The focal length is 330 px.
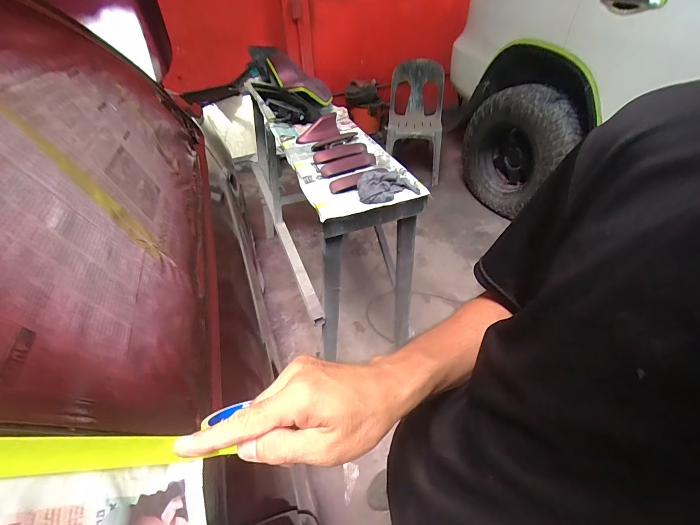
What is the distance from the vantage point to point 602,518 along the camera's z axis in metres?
0.179

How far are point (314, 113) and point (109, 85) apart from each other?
64.5cm

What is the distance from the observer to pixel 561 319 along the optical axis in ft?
0.706

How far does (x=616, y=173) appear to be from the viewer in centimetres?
20.8

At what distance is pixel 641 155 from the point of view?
0.650 feet

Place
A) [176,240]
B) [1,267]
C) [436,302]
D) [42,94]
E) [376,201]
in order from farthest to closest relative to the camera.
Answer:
[436,302], [376,201], [176,240], [42,94], [1,267]

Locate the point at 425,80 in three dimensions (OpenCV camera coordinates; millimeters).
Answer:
(378, -909, 1634)

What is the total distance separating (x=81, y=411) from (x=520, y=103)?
5.604 ft

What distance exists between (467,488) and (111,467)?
26.0 centimetres

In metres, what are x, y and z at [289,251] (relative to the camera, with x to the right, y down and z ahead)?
(-0.216, -0.041, 1.177)

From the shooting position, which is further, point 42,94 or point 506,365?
point 42,94

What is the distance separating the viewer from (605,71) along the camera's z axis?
1146 millimetres

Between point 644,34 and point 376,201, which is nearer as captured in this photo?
point 376,201

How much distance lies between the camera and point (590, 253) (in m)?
0.211

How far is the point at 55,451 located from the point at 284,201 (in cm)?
182.4

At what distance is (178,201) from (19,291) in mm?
393

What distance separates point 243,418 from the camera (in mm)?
248

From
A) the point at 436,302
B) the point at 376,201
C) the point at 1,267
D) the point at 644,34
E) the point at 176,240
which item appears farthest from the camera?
the point at 436,302

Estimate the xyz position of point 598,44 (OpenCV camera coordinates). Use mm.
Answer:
(855, -750, 1126)

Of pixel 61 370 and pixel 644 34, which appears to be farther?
pixel 644 34

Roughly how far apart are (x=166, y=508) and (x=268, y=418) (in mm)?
85

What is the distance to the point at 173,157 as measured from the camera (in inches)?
26.29

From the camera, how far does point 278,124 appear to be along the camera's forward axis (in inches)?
41.68
